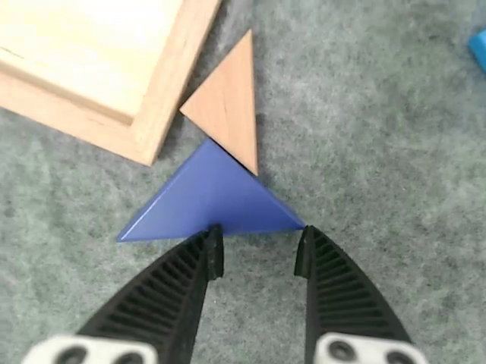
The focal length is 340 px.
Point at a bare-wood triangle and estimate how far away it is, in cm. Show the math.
Pixel: (228, 102)
Edges: (183, 105), (254, 102)
Size in pixels = √((254 - 183)² + (105 - 102)²) = 71 px
Physical size ≈ 2.3 cm
Distance = focal length · physical size / size in pixels = 340 · 2.3 / 71 = 11.0 cm
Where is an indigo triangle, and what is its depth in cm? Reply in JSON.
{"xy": [209, 201], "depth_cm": 11.5}
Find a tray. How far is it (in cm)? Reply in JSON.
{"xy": [164, 84], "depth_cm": 11.2}
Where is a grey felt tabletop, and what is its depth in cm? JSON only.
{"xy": [395, 136], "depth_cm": 12.9}
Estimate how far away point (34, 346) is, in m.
0.13
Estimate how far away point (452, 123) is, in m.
0.13
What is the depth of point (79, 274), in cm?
12.4
